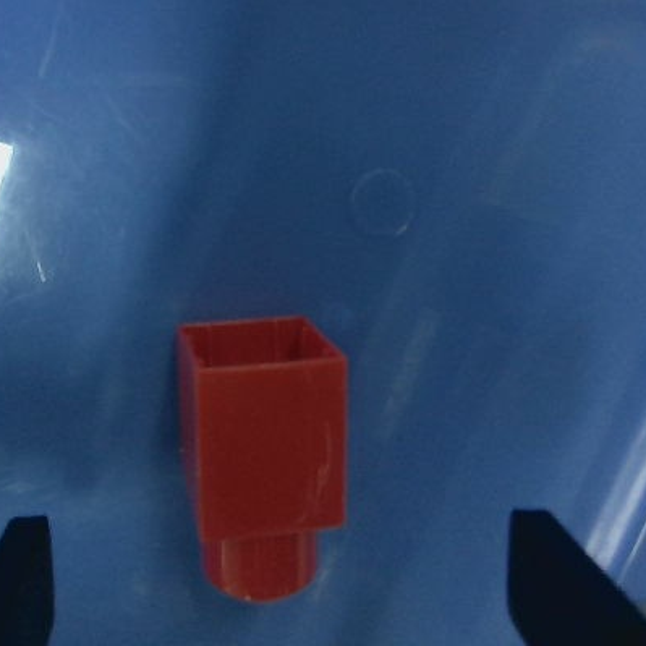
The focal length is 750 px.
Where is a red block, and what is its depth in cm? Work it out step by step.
Pixel: (266, 444)
Endpoints: (260, 319), (273, 599)
Size in pixels = √((273 - 260)² + (599 - 319)²) = 280 px
Actual size ≈ 6.2 cm
Depth = focal length × actual size / size in pixels = 750 × 6.2 / 280 = 16.6 cm
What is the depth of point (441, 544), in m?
0.198
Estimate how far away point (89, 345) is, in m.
0.171
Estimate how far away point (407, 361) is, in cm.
18.6
